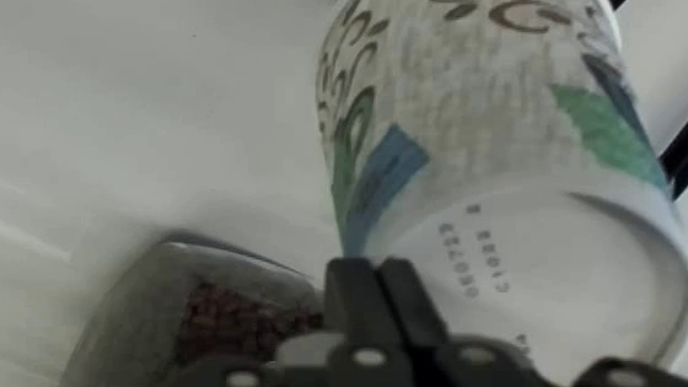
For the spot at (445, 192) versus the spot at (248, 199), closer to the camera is the spot at (445, 192).
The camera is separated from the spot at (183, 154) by forty-two centimetres.
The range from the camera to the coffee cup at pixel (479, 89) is nineteen centimetres.
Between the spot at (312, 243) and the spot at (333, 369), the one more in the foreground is the spot at (333, 369).
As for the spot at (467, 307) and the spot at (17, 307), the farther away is the spot at (17, 307).
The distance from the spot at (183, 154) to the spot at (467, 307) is twenty-five centimetres.
